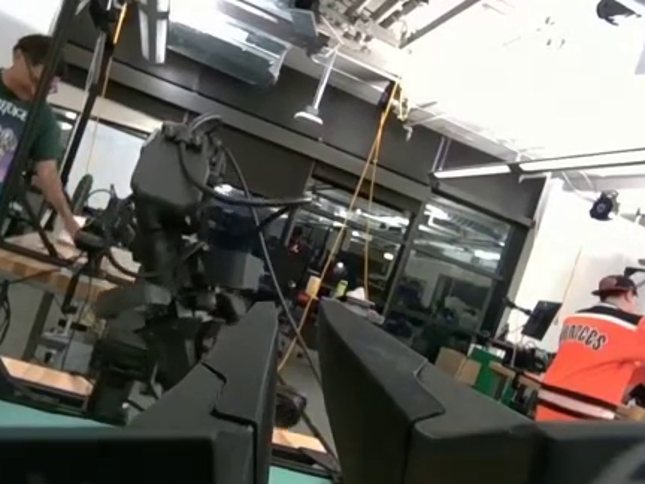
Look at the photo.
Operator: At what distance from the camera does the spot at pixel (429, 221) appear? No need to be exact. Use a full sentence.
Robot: From where the picture was taken, the spot at pixel (429, 221) is about 4.8 m away.
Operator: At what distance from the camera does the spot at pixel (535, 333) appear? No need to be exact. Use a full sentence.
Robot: From where the picture was taken, the spot at pixel (535, 333) is about 3.8 m away.
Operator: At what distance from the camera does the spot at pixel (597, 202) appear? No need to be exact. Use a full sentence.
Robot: From where the picture was taken, the spot at pixel (597, 202) is about 4.8 m away.
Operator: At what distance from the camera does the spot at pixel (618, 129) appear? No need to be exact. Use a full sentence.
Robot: From where the picture was taken, the spot at pixel (618, 129) is about 3.7 m away.
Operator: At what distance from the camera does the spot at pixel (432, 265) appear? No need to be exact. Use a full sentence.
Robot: From where the picture was taken, the spot at pixel (432, 265) is about 4.9 m away.
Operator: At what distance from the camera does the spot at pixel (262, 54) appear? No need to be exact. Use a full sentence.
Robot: From where the picture was taken, the spot at pixel (262, 54) is about 3.7 m away.
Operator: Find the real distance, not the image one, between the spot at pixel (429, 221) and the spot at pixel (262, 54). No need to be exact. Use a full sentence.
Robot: The spot at pixel (429, 221) and the spot at pixel (262, 54) are 2.3 m apart.
